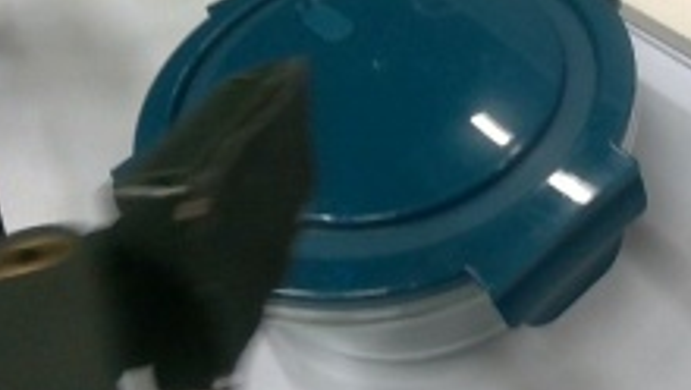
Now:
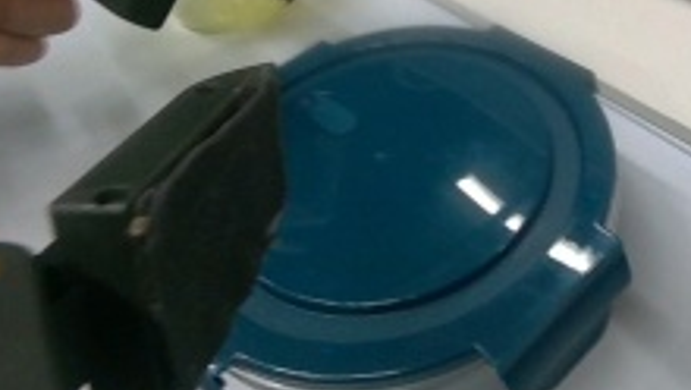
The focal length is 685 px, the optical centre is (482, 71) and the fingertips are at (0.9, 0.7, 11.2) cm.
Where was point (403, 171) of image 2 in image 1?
[401, 80]
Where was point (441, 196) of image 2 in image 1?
[440, 108]
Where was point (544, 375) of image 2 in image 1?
[543, 306]
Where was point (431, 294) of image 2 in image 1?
[425, 210]
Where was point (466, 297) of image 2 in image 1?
[462, 215]
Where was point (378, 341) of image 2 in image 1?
[366, 258]
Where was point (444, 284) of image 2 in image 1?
[439, 200]
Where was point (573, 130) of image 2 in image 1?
[589, 44]
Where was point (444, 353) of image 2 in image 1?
[436, 274]
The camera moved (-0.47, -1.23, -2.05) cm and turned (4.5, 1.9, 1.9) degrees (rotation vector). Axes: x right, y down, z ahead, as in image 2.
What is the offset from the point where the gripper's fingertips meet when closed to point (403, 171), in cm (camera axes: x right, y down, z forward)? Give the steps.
Same point in image 1: (401, 80)
Lens distortion: small
With the camera's turn undone = (401, 80) rotated by (-4.5, -1.9, -1.9) degrees = (379, 137)
Disparity in y = 137 − 171 = -34 px
Pixels from centre = 137 − 71 = 66 px
Depth = (focal length × move down − pixels from centre × move ahead) ÷ disparity = (685 × (-1.23) − 66 × (-2.05)) ÷ (-34) = (-842.55 − (-135.3)) ÷ (-34) = -707.25 ÷ (-34) = 20.8 cm
Right of the camera = (x − centre x) × depth ÷ focal length = (403 − 482) × 20.8 ÷ 685 = -2.4 cm
Down from the camera = (y − centre y) × depth ÷ focal length = (171 − 71) × 20.8 ÷ 685 = 3.0 cm
From the fingertips = (right, down, depth) − fingertips = (-2.4, 3.0, 20.8) − (0.9, 0.7, 11.2) = (-3.3, 2.3, 9.6) cm
If I closed now, would that point be between the fingertips? no
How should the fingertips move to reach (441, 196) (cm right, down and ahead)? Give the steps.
Same point in image 1: (440, 108)
Lens distortion: small
With the camera's turn undone = (440, 108) rotated by (-4.5, -1.9, -1.9) degrees = (419, 164)
Disparity in y = 164 − 196 = -32 px
Pixels from centre = 164 − 71 = 93 px
Depth = (focal length × move down − pixels from centre × move ahead) ÷ disparity = (685 × (-1.23) − 93 × (-2.05)) ÷ (-32) = (-842.55 − (-190.65)) ÷ (-32) = -651.9 ÷ (-32) = 20.4 cm
Right of the camera = (x − centre x) × depth ÷ focal length = (441 − 482) × 20.4 ÷ 685 = -1.2 cm
Down from the camera = (y − centre y) × depth ÷ focal length = (196 − 71) × 20.4 ÷ 685 = 3.7 cm
From the fingertips = (right, down, depth) − fingertips = (-1.2, 3.7, 20.4) − (0.9, 0.7, 11.2) = (-2.1, 3.0, 9.2) cm
If I closed now, would that point be between the fingertips? no
